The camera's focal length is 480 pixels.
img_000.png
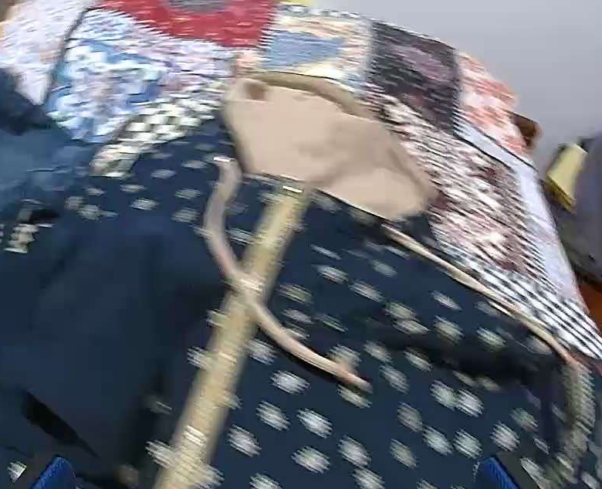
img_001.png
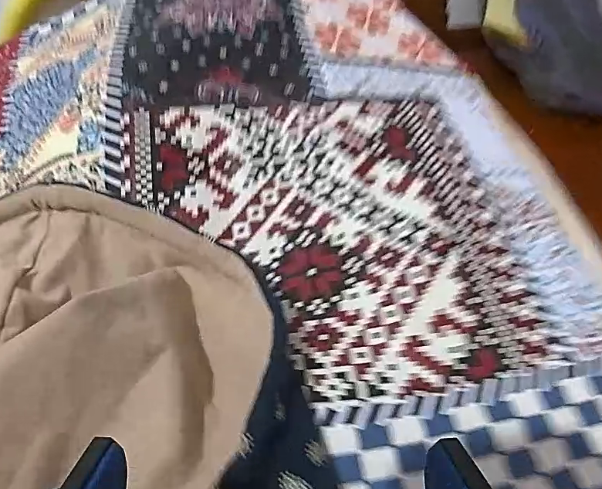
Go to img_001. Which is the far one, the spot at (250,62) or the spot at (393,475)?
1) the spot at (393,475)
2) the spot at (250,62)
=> 2
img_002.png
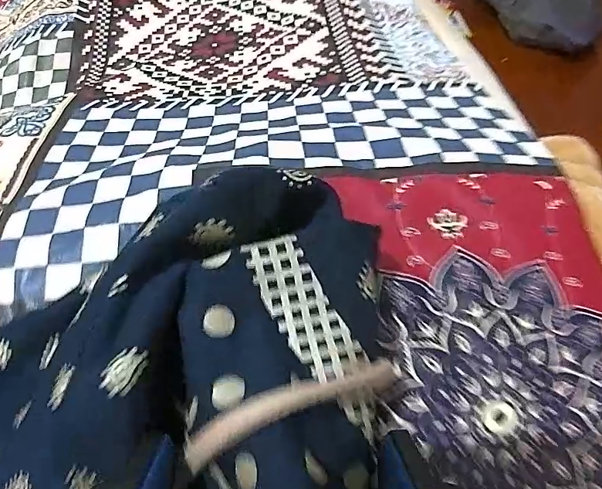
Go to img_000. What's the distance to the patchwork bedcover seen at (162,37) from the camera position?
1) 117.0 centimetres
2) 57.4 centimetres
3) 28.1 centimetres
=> 2
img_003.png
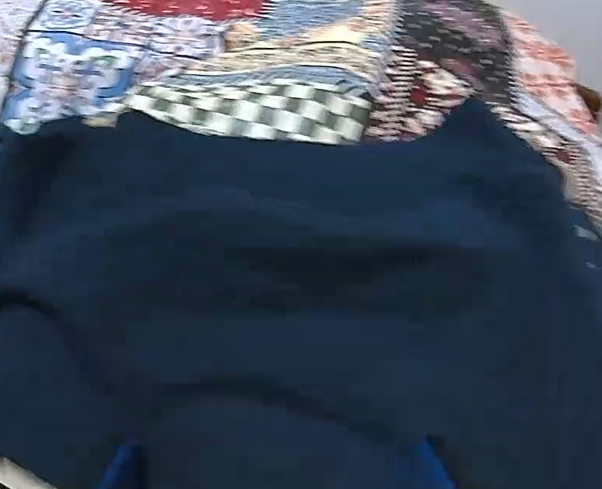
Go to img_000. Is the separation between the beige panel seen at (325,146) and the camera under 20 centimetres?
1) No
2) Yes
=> 1
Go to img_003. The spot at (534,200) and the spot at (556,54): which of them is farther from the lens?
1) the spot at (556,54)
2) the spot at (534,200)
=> 1
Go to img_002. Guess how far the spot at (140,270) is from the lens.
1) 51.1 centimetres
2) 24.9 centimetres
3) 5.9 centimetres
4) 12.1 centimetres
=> 4
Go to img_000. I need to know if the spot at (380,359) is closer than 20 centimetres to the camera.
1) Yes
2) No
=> 2
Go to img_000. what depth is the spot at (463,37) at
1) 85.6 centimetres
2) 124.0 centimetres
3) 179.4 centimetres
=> 2
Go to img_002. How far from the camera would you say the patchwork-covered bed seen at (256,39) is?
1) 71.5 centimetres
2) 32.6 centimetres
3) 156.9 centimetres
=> 2
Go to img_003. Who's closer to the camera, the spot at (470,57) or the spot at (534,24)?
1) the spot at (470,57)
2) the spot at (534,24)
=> 1
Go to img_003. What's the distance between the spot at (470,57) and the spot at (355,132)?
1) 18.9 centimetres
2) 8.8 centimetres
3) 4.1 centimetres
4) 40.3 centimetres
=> 1
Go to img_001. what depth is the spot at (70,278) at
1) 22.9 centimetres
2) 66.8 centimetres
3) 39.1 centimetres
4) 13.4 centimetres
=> 1
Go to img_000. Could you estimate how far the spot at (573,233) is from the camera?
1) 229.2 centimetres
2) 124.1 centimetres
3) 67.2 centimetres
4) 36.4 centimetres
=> 2
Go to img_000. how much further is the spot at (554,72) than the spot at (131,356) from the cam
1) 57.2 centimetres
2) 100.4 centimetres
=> 2
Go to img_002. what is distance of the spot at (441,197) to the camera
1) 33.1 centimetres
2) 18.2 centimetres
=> 2
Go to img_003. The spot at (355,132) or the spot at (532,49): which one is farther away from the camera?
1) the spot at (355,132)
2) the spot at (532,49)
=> 2
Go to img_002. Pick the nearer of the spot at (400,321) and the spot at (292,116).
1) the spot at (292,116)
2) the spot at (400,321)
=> 2
